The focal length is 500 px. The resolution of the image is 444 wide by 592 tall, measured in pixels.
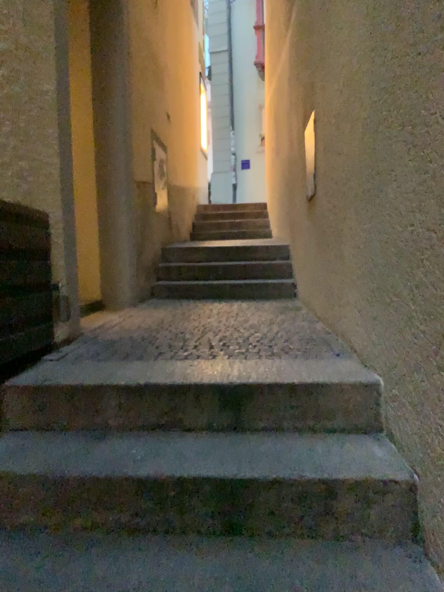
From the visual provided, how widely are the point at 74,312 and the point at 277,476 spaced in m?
1.40

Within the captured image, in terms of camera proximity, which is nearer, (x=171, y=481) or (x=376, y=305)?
(x=171, y=481)

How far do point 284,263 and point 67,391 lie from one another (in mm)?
3447

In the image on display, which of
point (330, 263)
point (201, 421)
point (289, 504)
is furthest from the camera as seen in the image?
point (330, 263)

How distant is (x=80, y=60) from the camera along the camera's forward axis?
396 cm

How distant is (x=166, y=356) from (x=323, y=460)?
89cm

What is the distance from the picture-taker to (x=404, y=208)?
140cm

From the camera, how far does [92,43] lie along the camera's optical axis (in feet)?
13.2

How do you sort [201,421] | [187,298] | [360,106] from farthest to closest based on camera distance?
[187,298] → [360,106] → [201,421]

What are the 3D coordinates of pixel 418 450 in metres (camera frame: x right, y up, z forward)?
(0.53, -0.44, 1.34)

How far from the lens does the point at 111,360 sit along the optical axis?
2.08m

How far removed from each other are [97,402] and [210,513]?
59cm

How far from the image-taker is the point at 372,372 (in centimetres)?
175

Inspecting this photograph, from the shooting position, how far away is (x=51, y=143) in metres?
2.28

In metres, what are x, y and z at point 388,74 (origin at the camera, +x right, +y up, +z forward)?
(0.52, 0.66, 1.53)

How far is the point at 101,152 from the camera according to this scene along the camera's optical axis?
158 inches

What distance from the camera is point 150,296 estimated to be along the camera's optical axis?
457 cm

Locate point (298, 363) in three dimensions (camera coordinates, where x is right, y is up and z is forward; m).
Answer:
(0.31, -0.29, 1.97)

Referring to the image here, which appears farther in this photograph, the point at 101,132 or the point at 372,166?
the point at 101,132

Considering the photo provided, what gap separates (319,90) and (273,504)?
92.6 inches

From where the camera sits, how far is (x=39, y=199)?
2119mm

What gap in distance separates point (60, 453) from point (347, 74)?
6.00 ft

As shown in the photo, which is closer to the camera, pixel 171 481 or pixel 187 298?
pixel 171 481
